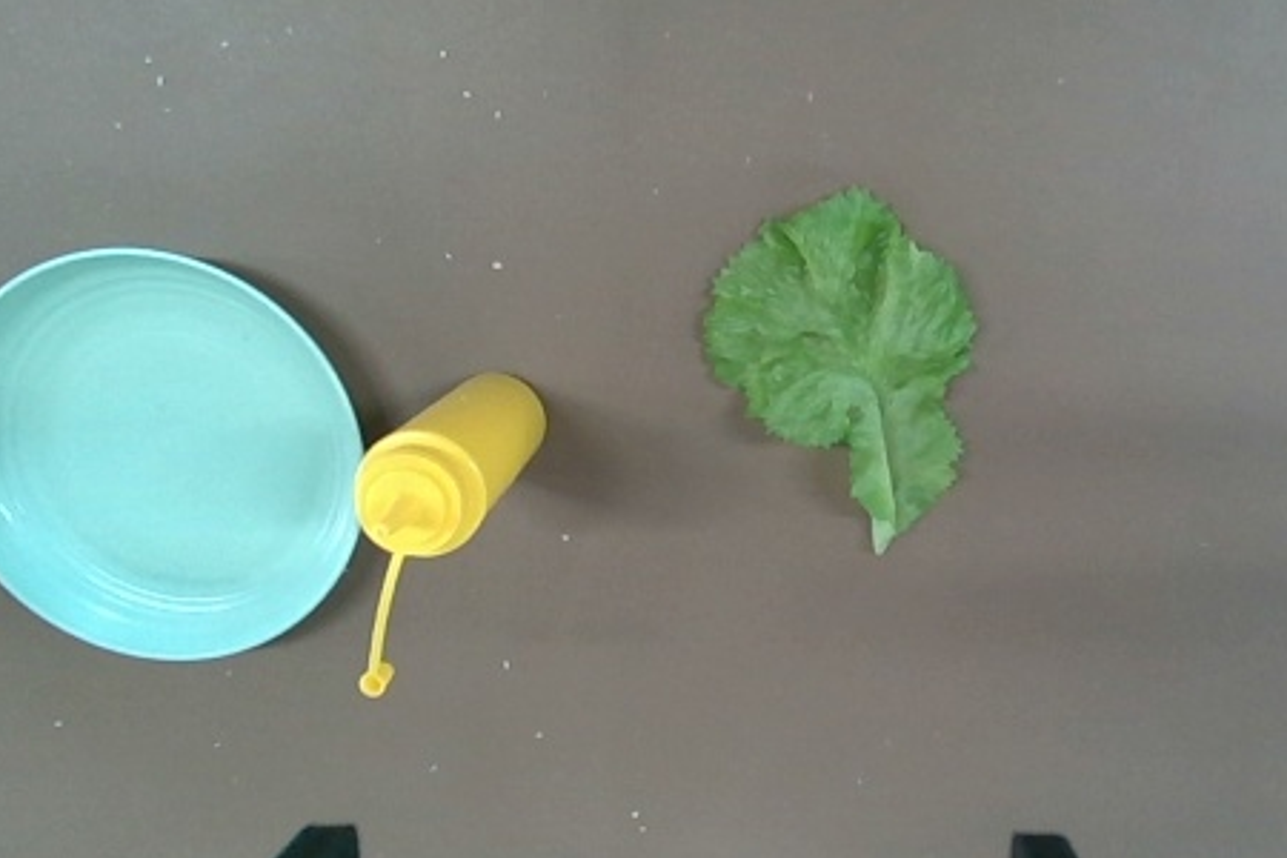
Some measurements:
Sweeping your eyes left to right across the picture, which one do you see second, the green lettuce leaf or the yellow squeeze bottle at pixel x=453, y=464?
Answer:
the green lettuce leaf
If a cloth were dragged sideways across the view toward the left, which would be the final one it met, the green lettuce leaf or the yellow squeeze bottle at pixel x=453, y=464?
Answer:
the yellow squeeze bottle
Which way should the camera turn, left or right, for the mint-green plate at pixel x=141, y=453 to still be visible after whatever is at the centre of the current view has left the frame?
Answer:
left
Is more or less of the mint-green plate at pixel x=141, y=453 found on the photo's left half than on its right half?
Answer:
more
